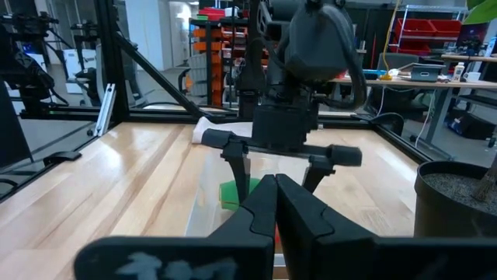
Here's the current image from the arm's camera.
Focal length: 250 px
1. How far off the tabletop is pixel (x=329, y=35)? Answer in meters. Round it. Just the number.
0.24
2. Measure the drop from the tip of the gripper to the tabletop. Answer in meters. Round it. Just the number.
0.18
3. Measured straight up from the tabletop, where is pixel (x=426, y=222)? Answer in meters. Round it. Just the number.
0.05
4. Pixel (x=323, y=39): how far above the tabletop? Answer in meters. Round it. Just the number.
0.23
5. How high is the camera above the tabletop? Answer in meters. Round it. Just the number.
0.24
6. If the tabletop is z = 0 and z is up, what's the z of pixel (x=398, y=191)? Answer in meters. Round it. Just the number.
0.00
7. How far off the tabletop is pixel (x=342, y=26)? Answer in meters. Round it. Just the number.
0.25
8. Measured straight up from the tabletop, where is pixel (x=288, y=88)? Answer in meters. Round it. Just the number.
0.18
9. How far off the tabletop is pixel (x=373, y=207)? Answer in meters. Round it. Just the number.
0.00
